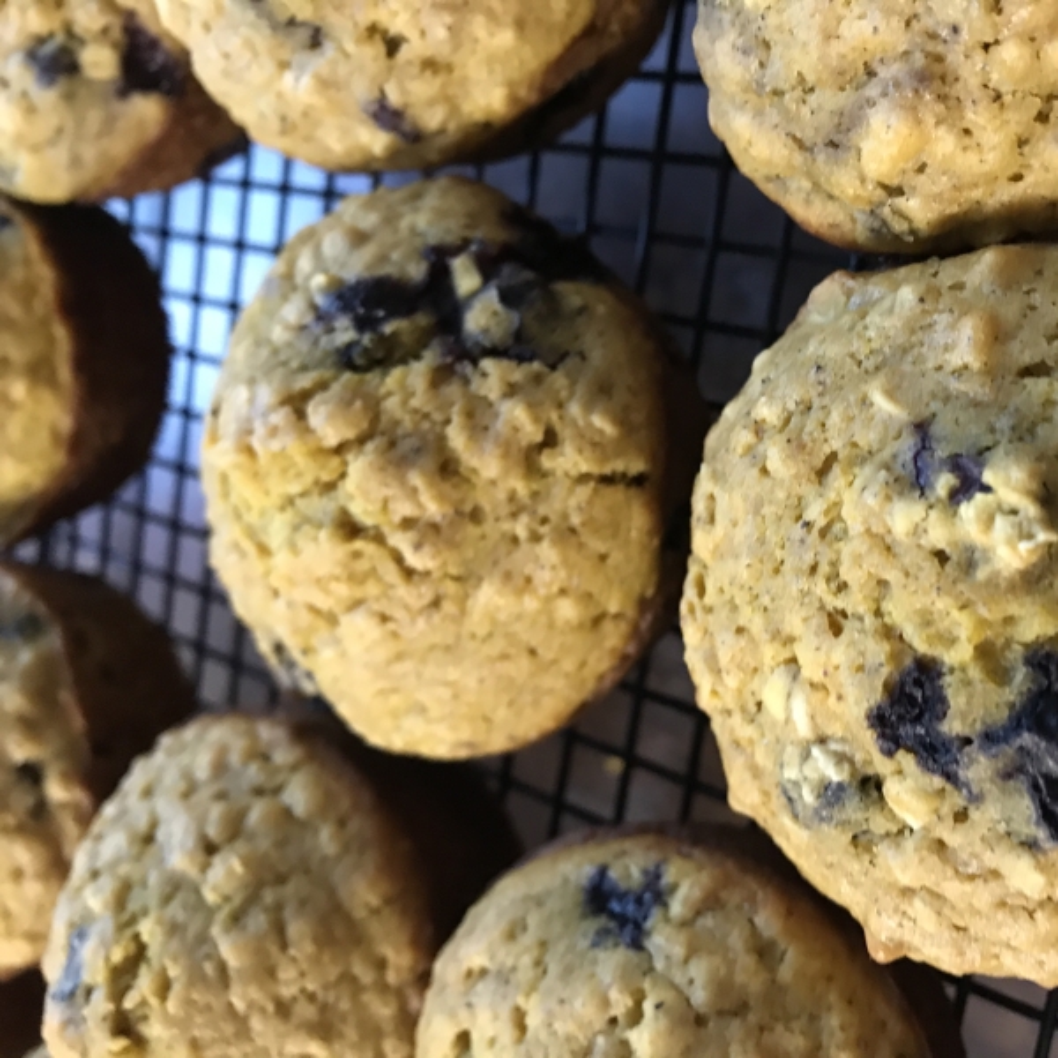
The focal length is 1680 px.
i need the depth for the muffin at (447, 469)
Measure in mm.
196 millimetres
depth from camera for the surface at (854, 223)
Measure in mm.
184 millimetres
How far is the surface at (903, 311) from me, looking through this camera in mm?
173 millimetres
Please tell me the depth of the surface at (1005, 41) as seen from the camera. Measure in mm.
165 millimetres
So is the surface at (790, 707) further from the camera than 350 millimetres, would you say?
no
